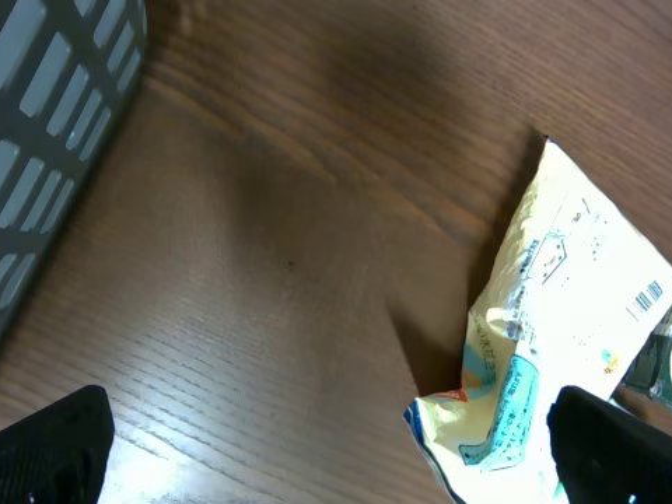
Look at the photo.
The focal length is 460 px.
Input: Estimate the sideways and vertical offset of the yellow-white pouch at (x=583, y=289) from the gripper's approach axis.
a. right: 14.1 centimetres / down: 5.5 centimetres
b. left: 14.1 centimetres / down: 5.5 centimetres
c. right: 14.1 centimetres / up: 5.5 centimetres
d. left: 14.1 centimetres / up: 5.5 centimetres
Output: a.
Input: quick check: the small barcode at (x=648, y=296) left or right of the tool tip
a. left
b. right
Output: b.
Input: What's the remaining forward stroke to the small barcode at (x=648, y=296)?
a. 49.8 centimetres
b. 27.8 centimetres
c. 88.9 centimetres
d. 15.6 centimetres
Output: d.
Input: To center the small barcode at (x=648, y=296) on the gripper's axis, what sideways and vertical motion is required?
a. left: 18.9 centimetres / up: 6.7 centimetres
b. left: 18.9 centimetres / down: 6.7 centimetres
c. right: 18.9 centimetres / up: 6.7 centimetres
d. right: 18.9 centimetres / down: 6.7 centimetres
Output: d.
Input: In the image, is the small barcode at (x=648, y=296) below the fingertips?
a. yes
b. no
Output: b.
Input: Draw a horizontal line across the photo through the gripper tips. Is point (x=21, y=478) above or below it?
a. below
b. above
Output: a.
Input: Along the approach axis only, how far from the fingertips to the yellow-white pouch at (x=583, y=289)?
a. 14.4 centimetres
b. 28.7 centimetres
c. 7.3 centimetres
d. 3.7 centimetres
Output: a.
